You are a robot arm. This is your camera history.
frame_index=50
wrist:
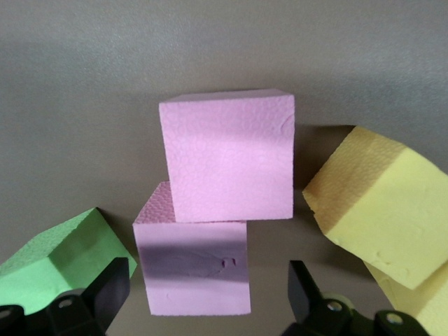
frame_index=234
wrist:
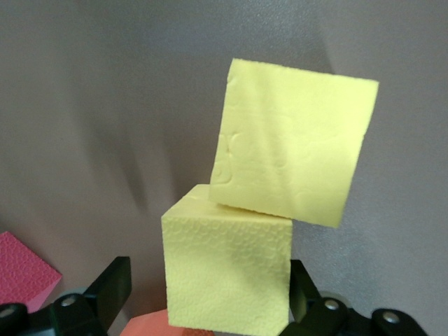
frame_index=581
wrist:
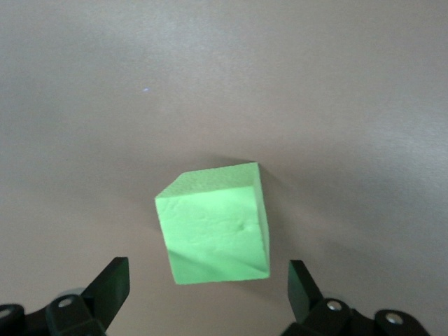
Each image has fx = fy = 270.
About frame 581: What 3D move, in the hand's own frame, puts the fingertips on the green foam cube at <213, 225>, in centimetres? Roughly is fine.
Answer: Move 0 centimeters right, 3 centimeters up and 0 centimeters forward.
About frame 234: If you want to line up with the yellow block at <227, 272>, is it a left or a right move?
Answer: From what I can see, right.
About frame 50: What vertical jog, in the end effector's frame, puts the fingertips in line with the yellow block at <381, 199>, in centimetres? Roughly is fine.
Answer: Move 5 centimeters up.
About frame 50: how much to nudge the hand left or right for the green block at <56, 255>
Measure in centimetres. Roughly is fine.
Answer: Looks like 9 centimeters left.
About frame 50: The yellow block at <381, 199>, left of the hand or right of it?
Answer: Right, judging by the image.
